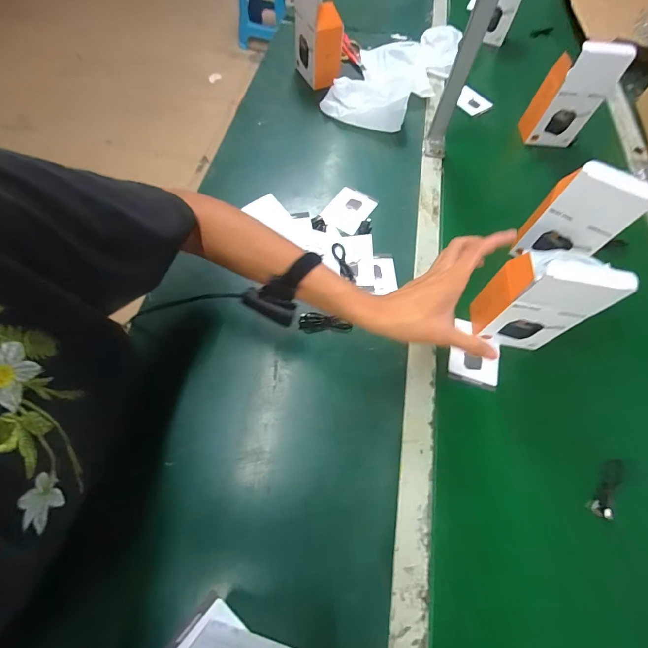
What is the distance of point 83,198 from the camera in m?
0.242

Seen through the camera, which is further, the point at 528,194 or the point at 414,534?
the point at 528,194

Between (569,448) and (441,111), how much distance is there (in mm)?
616

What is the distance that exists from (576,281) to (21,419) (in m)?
0.483

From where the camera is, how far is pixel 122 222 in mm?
267

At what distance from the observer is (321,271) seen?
37.4 centimetres

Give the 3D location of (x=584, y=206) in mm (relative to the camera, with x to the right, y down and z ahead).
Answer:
(359, -162, 463)

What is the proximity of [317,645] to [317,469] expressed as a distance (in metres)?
0.162

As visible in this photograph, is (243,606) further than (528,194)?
No

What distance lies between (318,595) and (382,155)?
2.285 ft

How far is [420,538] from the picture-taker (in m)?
0.380

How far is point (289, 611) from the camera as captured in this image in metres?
0.348

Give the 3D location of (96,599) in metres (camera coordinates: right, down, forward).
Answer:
(-0.235, 0.284, 0.346)

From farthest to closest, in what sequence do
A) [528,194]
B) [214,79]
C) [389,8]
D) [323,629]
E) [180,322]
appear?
[214,79] > [389,8] > [528,194] > [180,322] > [323,629]

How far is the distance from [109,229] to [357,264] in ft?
1.160

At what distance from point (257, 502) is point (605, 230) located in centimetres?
58.5

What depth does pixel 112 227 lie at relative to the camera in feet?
0.851

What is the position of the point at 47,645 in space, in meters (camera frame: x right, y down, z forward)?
(-0.261, 0.303, 0.317)

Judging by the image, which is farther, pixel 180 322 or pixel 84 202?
pixel 180 322

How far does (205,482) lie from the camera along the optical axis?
1.284 ft

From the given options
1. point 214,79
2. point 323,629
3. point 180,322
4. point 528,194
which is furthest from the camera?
point 214,79

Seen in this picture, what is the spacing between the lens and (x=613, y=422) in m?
0.482

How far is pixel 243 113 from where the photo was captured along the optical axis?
27.10 inches
